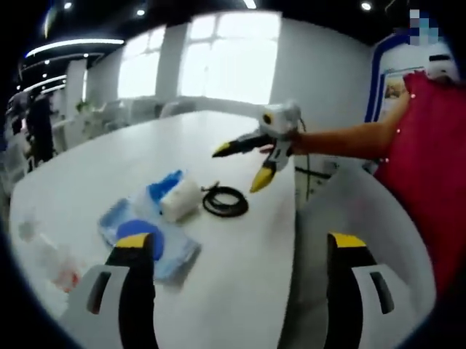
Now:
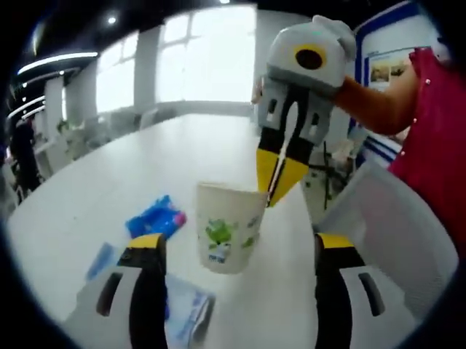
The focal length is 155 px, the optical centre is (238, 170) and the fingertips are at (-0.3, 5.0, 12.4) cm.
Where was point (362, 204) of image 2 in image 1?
[337, 197]
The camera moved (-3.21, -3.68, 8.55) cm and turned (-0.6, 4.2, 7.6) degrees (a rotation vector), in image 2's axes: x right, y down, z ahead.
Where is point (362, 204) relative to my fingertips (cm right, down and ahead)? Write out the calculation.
Match in image 1: (337, 197)
Lens distortion: too large to triangulate
Depth ≈ 21.9 cm
Right of the camera ≈ 23.4 cm
Down from the camera ≈ 6.4 cm
From the fingertips = (right, down, depth) - fingertips = (23.4, 6.4, 21.9) - (-0.3, 5.0, 12.4) = (23.7, 1.4, 9.5) cm
Between the fingers? no
